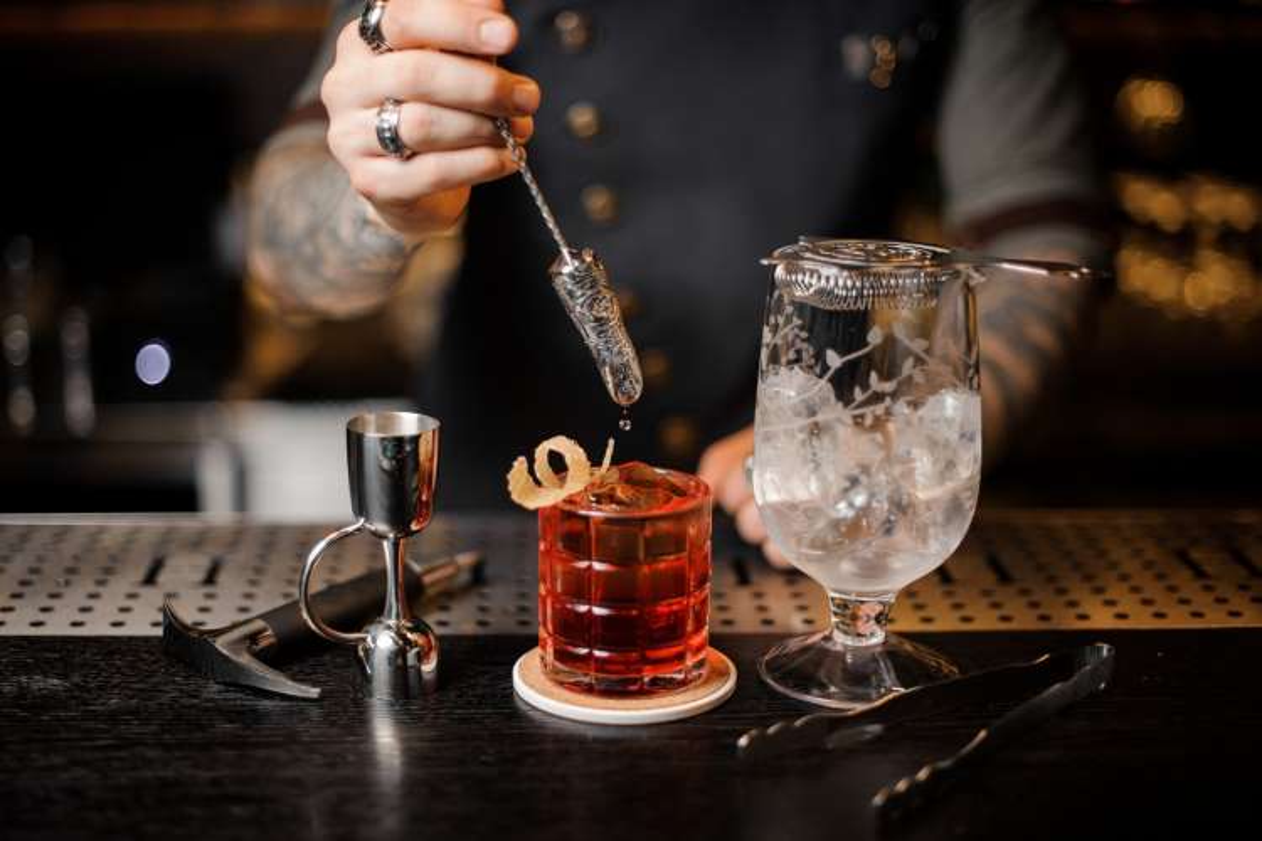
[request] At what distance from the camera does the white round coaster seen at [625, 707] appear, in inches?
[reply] 37.4in.
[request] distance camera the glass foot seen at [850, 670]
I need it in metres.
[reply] 0.993m.
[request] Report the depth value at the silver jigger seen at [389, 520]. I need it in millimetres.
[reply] 965mm.
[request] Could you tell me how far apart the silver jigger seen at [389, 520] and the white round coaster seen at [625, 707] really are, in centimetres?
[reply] 13.2cm.
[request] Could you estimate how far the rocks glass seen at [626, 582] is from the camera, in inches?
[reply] 37.6in.
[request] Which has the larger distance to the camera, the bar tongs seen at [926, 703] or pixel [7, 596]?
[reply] Pixel [7, 596].
